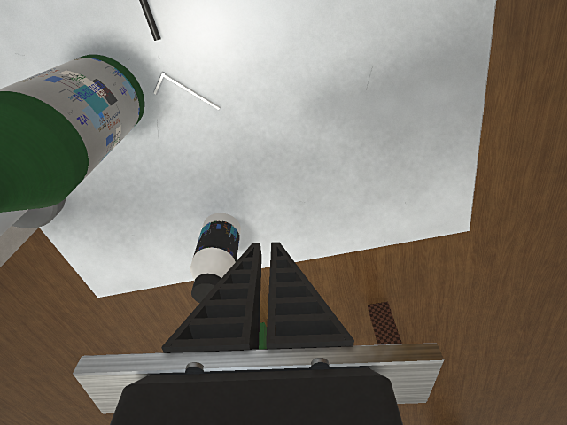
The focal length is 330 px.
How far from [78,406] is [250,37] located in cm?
282.5

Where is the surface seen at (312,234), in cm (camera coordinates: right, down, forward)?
(3.5, 2.6, 40.6)

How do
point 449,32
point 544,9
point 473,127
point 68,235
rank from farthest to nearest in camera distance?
point 544,9 → point 68,235 → point 473,127 → point 449,32

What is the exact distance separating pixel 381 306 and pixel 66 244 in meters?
1.526

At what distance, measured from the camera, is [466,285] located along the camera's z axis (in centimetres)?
162.4

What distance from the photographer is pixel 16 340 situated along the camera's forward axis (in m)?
1.826

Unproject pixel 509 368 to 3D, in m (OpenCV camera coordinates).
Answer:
(1.407, 0.972, 2.067)

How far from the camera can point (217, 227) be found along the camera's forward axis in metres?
0.362

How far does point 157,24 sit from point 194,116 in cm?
8.0

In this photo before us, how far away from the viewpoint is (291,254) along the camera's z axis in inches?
16.71

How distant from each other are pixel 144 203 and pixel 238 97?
0.164 m

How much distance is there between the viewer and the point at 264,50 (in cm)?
28.7

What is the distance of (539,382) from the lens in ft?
7.105

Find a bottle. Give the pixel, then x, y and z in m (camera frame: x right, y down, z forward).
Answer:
(63,128), at (-0.131, -0.050, 0.198)

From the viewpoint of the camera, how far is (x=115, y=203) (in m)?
0.376

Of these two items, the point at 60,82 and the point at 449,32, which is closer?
the point at 60,82

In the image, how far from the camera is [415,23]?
27.7cm

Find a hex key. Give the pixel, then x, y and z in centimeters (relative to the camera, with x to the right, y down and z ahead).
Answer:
(183, 87), at (-9.0, -11.3, 30.1)

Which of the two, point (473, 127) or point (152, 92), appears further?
point (473, 127)
